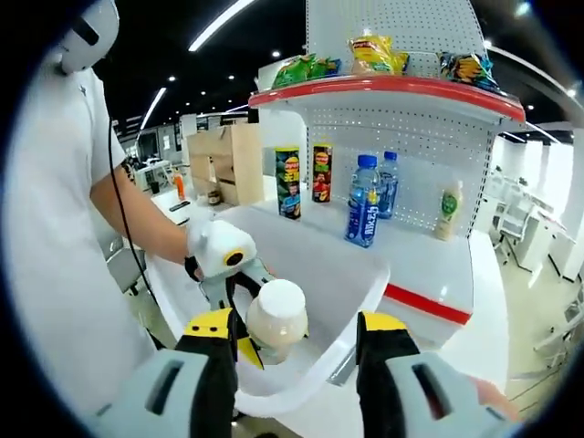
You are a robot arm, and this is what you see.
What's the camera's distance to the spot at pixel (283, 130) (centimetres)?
313.4
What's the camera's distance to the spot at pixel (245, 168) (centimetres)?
103.1
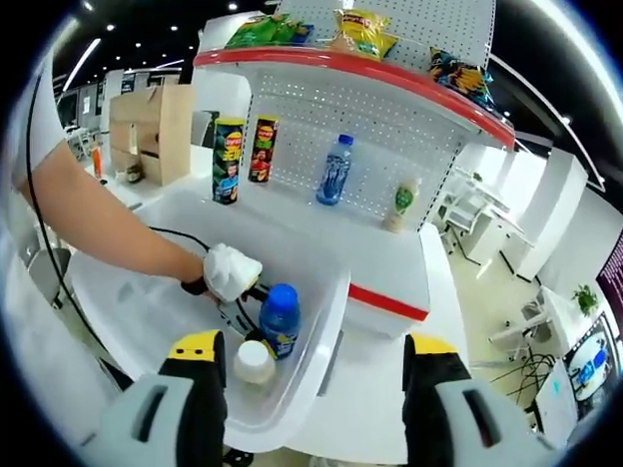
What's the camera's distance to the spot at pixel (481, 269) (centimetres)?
230.7
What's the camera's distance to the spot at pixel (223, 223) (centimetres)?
36.7
